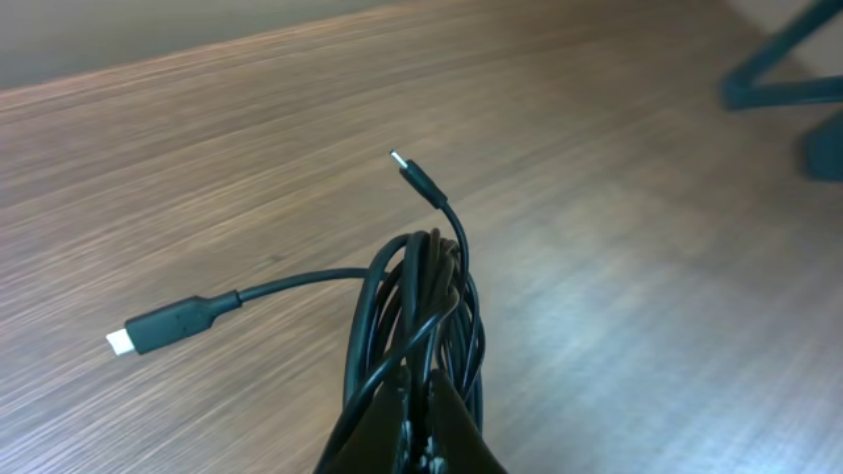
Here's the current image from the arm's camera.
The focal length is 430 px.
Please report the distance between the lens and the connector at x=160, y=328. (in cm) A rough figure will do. 25cm
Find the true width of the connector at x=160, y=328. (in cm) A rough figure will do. 2cm
